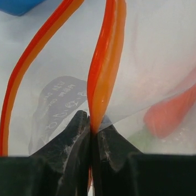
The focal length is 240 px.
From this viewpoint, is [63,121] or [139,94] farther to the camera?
[63,121]

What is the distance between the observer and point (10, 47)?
18.64 inches

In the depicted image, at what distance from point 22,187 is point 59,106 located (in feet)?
1.27

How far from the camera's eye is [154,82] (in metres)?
0.37

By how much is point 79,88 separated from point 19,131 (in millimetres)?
141

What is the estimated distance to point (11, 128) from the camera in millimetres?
447

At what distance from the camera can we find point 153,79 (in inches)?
14.46

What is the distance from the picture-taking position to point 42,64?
44.0 cm

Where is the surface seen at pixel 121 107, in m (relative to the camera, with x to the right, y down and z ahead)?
(0.036, 0.013, 0.373)

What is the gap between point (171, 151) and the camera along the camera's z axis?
34.3cm

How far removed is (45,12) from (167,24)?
231 mm

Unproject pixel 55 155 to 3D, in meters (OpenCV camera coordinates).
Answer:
(-0.014, 0.019, 0.082)

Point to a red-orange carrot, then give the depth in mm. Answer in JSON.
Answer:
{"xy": [187, 94], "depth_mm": 341}

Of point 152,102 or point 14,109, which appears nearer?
point 152,102

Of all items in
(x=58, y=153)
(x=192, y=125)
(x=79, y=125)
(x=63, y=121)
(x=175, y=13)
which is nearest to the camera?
(x=58, y=153)

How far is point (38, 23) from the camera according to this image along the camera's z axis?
1.492 feet

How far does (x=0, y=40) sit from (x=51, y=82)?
16.1 cm

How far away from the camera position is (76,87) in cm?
40.9
